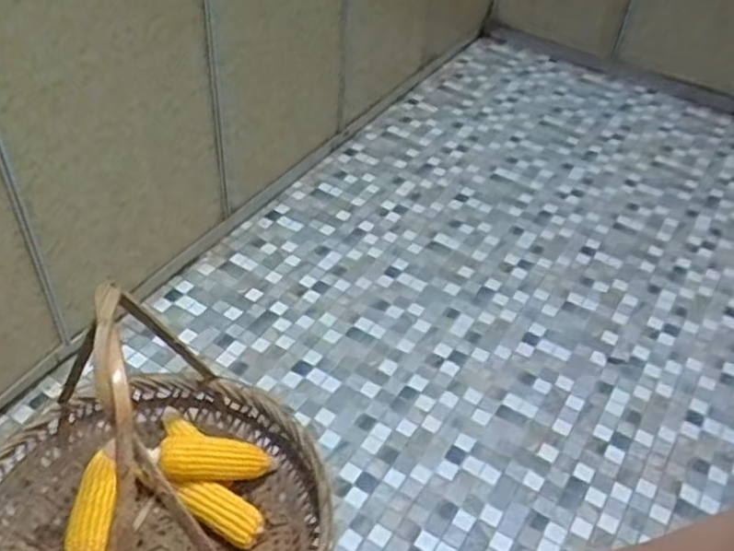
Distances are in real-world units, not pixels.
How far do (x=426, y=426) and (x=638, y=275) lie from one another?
573mm

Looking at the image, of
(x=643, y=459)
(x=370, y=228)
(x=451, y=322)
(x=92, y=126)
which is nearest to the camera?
(x=92, y=126)

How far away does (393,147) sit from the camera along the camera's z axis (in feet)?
5.489

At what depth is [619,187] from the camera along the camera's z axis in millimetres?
1610

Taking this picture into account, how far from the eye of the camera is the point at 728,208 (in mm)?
1574

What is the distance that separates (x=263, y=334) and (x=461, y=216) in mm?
523

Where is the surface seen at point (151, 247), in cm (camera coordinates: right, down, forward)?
(-37.9, -4.9, 123.8)

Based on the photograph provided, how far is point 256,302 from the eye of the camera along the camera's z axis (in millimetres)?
1289

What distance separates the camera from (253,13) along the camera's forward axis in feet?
3.982

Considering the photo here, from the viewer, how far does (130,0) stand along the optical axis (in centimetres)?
95.0

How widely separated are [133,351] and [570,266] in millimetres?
843

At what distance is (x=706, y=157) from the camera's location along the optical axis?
5.670ft

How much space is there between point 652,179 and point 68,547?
1.395 m

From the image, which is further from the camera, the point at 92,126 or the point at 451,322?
the point at 451,322

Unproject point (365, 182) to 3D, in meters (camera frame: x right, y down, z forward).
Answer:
(-0.004, -0.207, 1.579)

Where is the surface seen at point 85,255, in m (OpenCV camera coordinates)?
(-0.436, -0.031, 1.090)

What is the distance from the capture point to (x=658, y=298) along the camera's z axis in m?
1.358

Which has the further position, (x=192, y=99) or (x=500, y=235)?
(x=500, y=235)

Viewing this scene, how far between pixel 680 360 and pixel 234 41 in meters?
0.986

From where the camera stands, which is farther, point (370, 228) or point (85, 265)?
point (370, 228)

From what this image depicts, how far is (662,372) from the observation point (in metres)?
1.233

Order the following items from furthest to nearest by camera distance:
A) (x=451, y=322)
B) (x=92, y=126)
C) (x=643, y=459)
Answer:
(x=451, y=322) → (x=643, y=459) → (x=92, y=126)

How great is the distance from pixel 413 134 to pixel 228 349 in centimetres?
78.2
